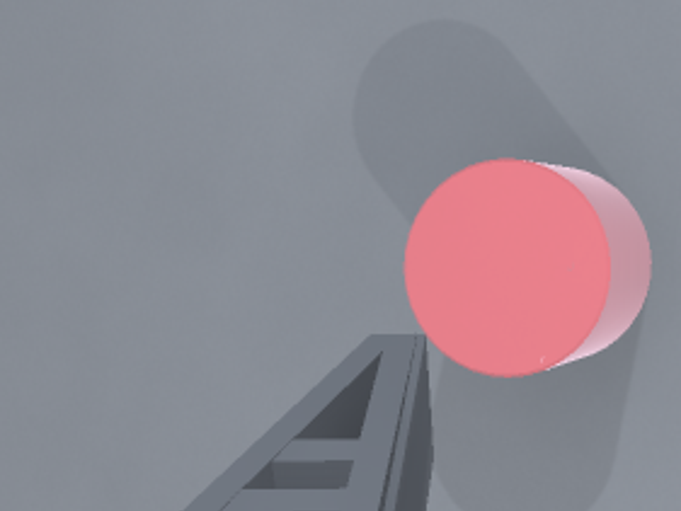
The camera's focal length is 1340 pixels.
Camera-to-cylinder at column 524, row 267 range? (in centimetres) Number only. 19.1
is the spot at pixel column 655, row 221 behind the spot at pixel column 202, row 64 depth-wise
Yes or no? no
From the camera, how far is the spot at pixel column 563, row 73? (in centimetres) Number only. 21.6
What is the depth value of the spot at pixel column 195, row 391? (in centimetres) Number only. 24.6
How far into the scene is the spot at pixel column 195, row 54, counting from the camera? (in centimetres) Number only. 24.5
